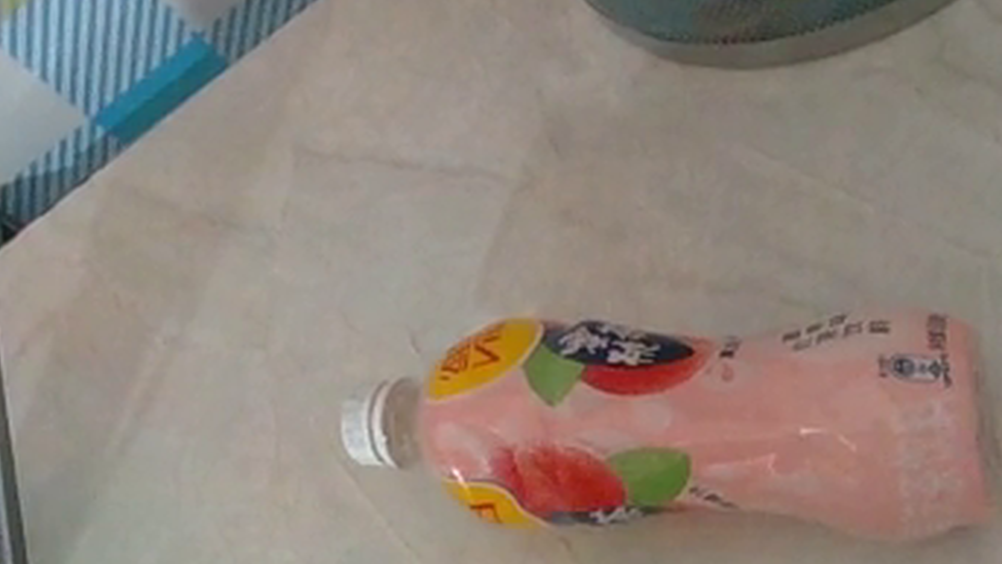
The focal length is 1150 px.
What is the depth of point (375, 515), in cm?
44.1
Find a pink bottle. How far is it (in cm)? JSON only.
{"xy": [702, 431], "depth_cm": 33.2}
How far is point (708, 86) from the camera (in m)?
0.468
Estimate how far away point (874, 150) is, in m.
0.414
